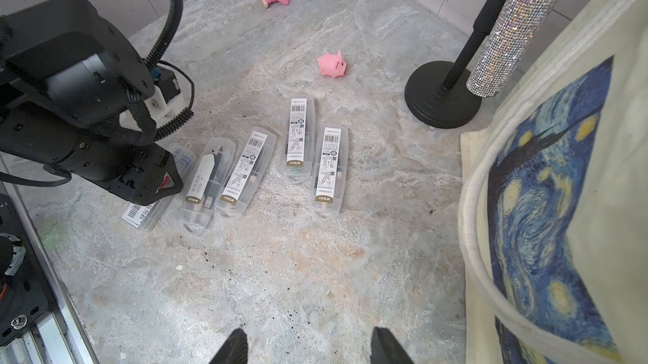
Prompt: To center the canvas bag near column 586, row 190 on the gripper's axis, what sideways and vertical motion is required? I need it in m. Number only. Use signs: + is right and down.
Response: 0.162, -0.024

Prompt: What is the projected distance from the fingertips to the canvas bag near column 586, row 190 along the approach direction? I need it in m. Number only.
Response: 0.073

